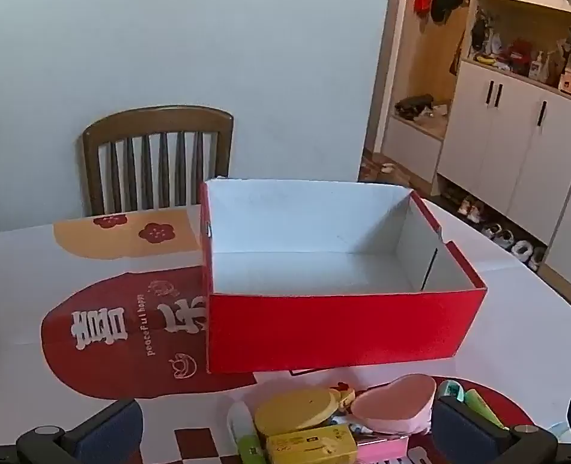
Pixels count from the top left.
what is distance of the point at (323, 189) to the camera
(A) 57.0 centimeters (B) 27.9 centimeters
A
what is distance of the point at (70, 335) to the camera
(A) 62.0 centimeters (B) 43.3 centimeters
B
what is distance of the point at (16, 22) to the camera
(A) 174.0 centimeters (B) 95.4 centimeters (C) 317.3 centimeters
B
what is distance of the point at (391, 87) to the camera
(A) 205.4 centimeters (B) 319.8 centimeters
B
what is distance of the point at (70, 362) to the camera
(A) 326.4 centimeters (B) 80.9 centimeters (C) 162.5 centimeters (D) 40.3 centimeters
D
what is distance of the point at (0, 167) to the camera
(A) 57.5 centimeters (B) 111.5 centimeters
B
